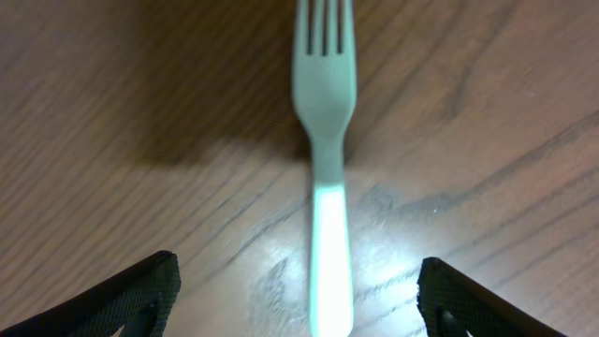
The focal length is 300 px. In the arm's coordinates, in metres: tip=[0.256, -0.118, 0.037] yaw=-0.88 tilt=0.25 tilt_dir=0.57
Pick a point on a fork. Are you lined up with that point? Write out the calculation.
Fork: at (323, 82)
Going straight down, the gripper lands at: (293, 221)
Gap right in the picture ≈ 0.012 m
Gap up in the picture ≈ 0.064 m
Picture right, in the arm's axes = (cos(yaw), sin(yaw)) = (cos(-0.88), sin(-0.88)) = (0.637, -0.771)
Picture up, in the arm's axes = (-sin(yaw), cos(yaw)) = (0.771, 0.637)
Move = gap right * picture right + gap up * picture up = 0.012 * (0.637, -0.771) + 0.064 * (0.771, 0.637) = (0.057, 0.032) m
Target = tip + move = (0.256, -0.118) + (0.057, 0.032) = (0.313, -0.086) m
Length of the move = sqrt(0.057^2 + 0.032^2) = 0.065 m
Lined up (within 0.02 m)? 0.065 >= 0.02, so no
